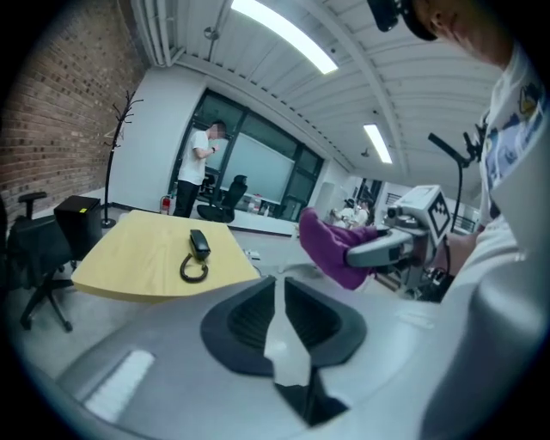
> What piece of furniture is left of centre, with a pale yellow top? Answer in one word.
Table
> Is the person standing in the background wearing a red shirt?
No, the person standing in the background is wearing a white shirt.
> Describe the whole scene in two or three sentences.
A wide fisheye view shows an indoor room with a brick wall on the left, long ceiling lights and black office chairs. A black handset with a coiled cord lies on a light wooden table, and a person stands in the background. On the right, another person in a dark cap is close to the camera, near a gripper device and a purple item.
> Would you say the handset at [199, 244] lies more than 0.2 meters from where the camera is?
yes
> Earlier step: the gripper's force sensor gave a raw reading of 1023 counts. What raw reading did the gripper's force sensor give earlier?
1023 counts
